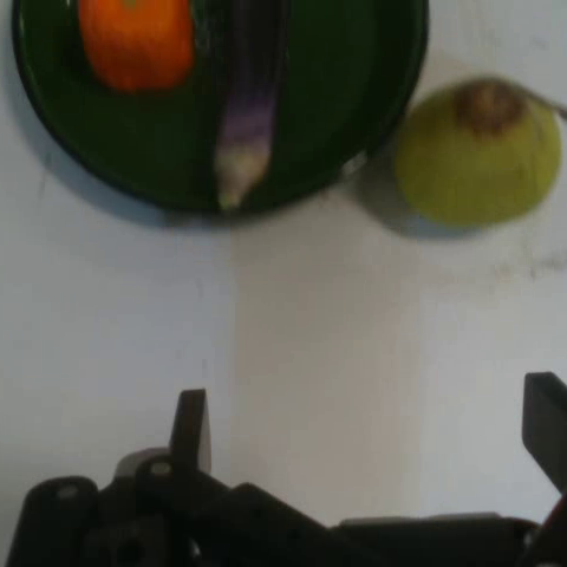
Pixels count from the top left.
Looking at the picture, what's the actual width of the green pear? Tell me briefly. About 0.076 metres.
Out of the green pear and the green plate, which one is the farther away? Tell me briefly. The green plate is further away.
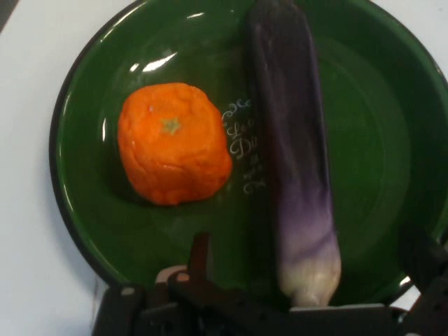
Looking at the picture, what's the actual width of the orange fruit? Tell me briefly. About 0.055 metres.
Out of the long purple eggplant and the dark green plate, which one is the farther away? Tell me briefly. The dark green plate is further away.
